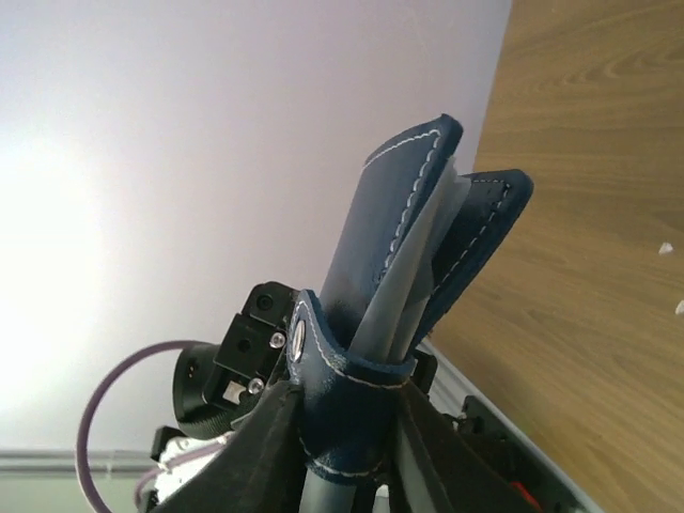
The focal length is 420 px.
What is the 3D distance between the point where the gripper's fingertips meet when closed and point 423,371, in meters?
0.118

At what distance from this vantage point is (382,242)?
0.092 meters

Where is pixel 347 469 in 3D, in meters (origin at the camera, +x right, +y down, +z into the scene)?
(0.001, 0.042, 0.082)

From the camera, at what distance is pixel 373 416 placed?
0.080 m

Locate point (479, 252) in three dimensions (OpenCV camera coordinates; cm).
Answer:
(3.0, -0.1, 9.1)

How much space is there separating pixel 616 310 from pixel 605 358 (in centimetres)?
4.7

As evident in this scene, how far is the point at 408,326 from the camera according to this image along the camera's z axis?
0.089m

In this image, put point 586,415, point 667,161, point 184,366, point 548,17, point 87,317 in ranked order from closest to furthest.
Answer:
point 184,366
point 667,161
point 586,415
point 548,17
point 87,317

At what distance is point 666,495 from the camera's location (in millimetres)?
328

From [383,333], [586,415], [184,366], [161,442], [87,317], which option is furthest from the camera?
[87,317]

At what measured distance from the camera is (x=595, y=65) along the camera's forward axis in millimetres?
456

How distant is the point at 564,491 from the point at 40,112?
2.564 ft

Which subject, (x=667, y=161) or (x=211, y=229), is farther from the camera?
(x=211, y=229)

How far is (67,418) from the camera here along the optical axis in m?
0.673

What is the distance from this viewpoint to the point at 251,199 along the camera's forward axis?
0.658 meters

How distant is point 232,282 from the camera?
0.681 m

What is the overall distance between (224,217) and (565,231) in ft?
1.560

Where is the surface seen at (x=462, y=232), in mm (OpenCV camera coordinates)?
(27, -6, 96)

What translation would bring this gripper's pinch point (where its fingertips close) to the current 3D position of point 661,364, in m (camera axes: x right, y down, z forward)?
(0.264, 0.056, 0.249)

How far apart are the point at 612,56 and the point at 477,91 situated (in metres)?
0.278

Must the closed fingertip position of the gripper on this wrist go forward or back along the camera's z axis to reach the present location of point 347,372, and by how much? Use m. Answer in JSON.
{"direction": "back", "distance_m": 0.018}

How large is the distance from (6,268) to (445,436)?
2.406ft

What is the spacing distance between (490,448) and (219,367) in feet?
1.299

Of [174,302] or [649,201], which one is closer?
[649,201]

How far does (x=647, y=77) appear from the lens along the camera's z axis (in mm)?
394

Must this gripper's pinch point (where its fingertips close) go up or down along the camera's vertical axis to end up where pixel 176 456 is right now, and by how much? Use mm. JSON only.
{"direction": "down", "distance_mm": 164}

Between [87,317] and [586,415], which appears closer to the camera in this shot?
[586,415]
